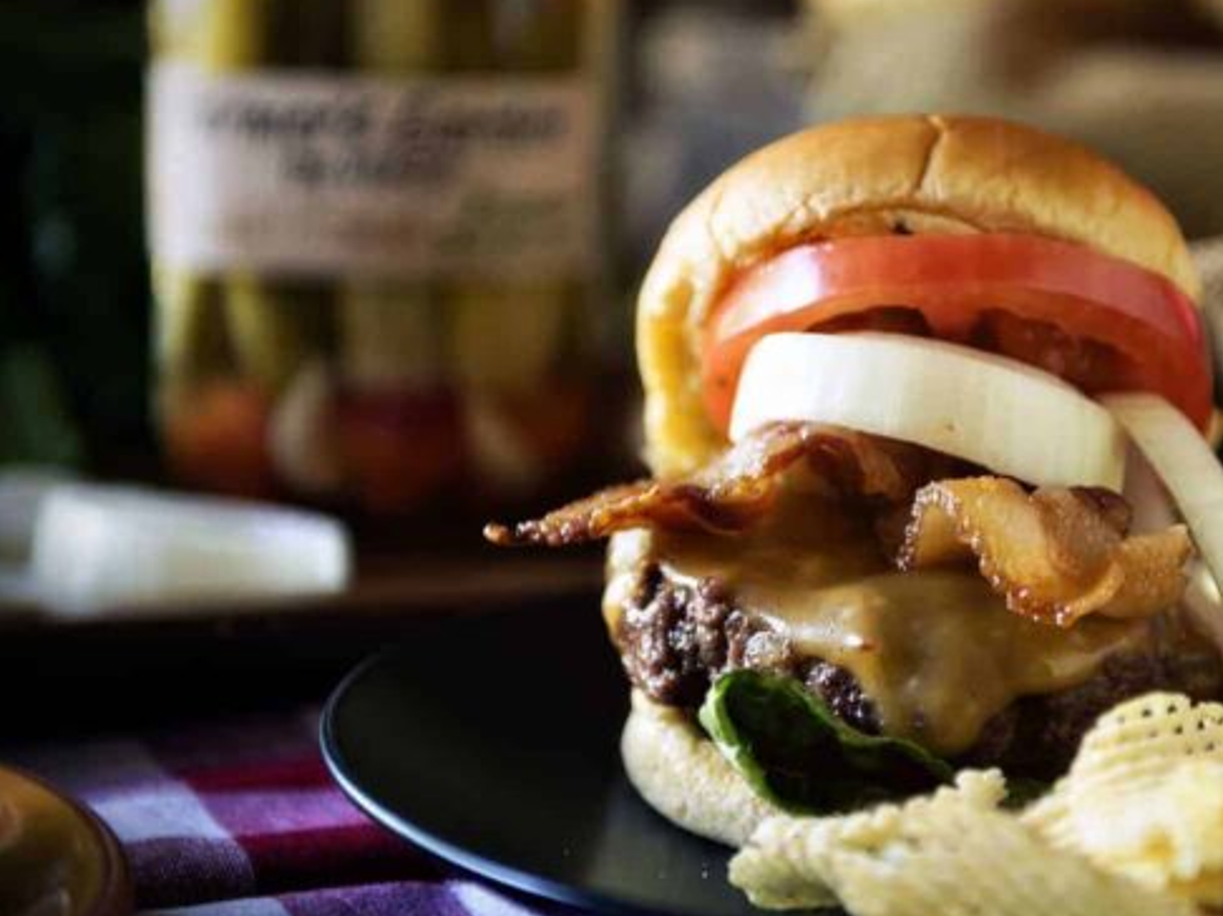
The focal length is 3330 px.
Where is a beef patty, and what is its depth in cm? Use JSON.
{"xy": [1012, 738], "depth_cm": 55.1}
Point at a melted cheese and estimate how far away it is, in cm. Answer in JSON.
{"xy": [894, 625], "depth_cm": 55.0}
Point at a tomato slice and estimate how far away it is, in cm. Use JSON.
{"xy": [975, 308], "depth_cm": 58.9}
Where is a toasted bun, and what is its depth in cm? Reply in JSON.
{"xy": [871, 202], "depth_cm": 58.5}
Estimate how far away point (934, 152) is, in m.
0.59
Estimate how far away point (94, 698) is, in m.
0.67
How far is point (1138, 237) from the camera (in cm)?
59.7
